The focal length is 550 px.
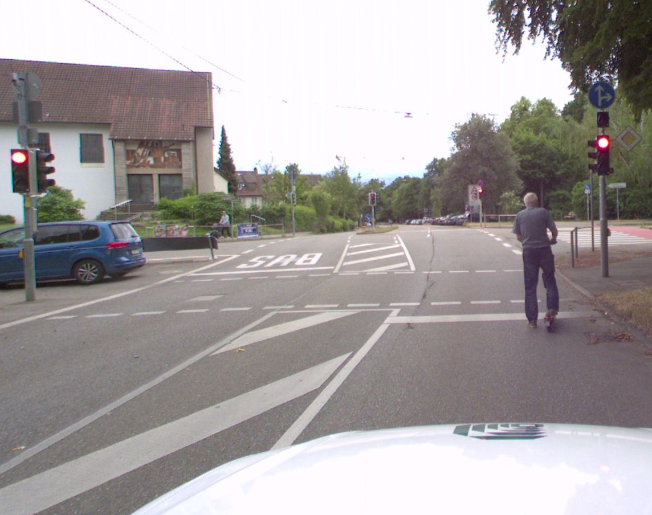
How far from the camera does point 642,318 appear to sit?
19.8 ft

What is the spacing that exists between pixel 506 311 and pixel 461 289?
8.56 feet

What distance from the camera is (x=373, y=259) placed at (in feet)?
59.6

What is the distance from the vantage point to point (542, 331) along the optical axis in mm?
6749

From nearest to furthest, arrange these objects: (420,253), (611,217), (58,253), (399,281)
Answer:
(399,281) → (58,253) → (420,253) → (611,217)

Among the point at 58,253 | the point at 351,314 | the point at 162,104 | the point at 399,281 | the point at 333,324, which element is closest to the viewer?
the point at 333,324

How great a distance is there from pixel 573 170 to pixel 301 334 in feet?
185

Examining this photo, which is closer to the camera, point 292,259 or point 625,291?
point 625,291

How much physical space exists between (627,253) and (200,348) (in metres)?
13.7

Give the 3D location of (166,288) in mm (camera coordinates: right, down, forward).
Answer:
(-3350, 653, 14262)

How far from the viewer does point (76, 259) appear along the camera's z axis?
16265 millimetres

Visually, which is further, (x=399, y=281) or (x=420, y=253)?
(x=420, y=253)

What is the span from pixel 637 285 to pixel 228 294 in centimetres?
801

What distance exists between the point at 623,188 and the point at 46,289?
38.0 metres

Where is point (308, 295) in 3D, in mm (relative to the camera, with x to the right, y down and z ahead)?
(-216, 718, 11146)

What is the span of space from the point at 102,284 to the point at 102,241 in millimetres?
1071

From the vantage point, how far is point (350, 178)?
65.9 meters

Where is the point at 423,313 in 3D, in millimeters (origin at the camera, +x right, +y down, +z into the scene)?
(1546, 870, 8682)

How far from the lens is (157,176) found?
47980 millimetres

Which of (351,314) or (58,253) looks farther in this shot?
(58,253)

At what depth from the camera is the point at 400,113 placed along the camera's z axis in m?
27.6

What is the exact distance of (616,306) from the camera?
725 centimetres

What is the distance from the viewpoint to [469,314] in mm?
8168
